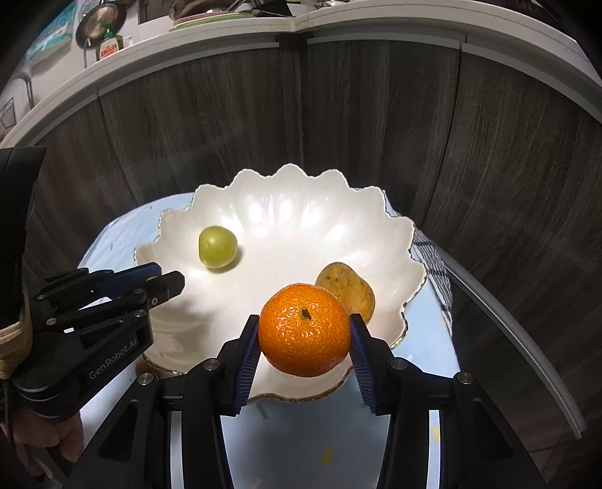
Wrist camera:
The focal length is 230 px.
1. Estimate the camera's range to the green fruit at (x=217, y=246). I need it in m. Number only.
0.236
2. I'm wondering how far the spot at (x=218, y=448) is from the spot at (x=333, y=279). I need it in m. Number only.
0.175
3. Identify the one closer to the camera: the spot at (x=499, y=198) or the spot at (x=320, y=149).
spot at (x=499, y=198)
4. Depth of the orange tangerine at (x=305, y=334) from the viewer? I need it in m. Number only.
0.092
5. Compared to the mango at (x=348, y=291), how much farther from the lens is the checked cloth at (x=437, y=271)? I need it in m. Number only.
0.072
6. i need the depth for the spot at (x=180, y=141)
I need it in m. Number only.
0.397
